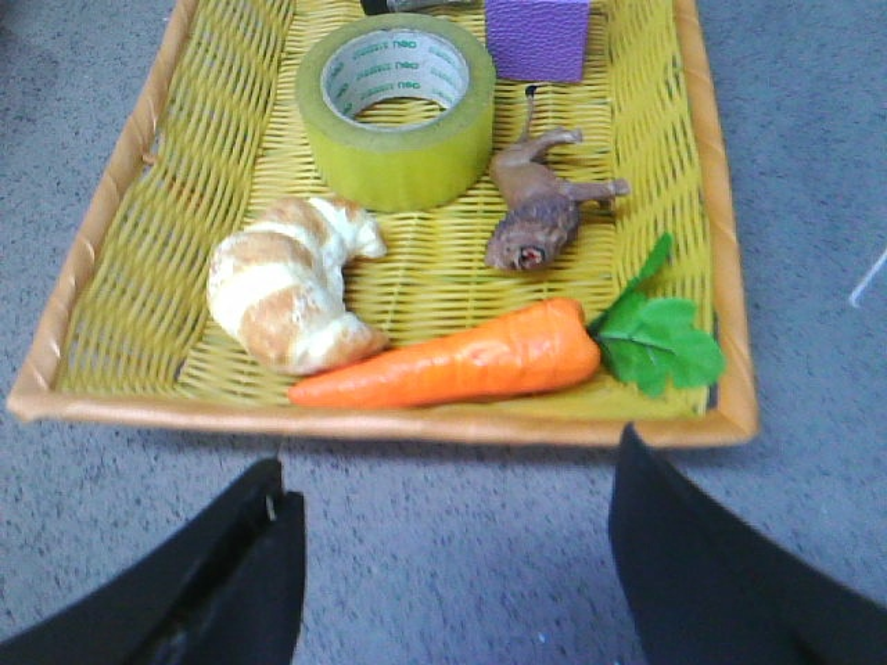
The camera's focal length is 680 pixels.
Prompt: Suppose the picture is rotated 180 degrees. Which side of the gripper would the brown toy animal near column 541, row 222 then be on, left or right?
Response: Left.

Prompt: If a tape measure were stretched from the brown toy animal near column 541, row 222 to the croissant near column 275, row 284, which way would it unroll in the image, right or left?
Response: Left.

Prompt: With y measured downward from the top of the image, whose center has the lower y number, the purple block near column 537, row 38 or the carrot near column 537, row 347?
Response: The purple block.

